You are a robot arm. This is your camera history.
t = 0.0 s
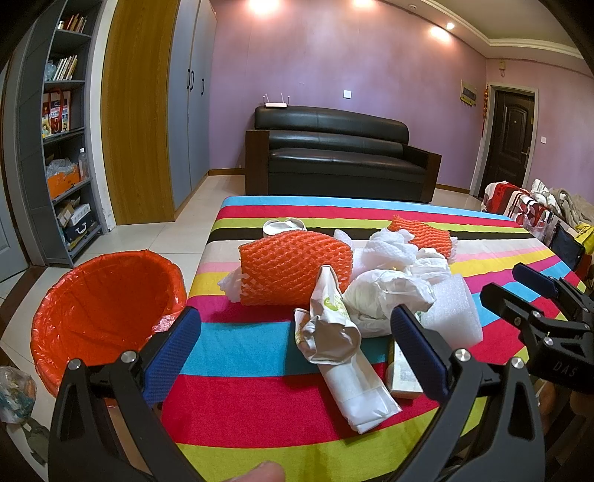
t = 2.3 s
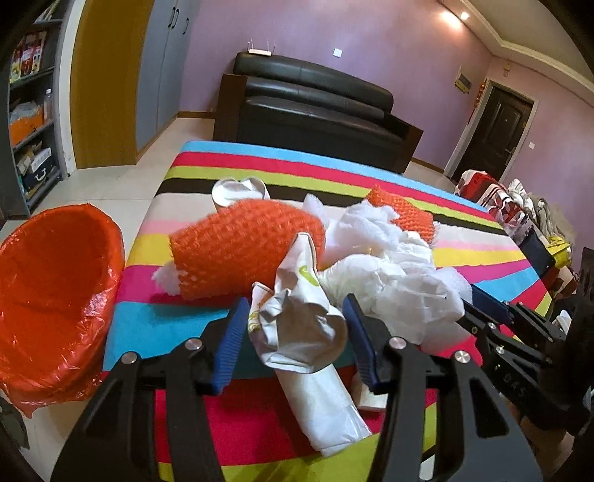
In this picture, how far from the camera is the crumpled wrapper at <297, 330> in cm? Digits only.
11
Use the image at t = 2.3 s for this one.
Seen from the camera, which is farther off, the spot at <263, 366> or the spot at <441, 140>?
spot at <441, 140>
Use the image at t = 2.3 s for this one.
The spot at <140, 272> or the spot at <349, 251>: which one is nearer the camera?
spot at <140, 272>
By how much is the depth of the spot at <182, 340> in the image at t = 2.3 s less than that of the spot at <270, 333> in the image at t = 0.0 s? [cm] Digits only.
7
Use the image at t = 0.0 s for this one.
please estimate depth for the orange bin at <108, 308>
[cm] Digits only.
30
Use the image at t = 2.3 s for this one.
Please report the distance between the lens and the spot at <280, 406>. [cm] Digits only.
14
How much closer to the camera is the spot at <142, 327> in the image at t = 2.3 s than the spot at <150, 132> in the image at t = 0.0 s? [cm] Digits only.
89
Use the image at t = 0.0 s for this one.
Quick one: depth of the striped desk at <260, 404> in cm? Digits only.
15
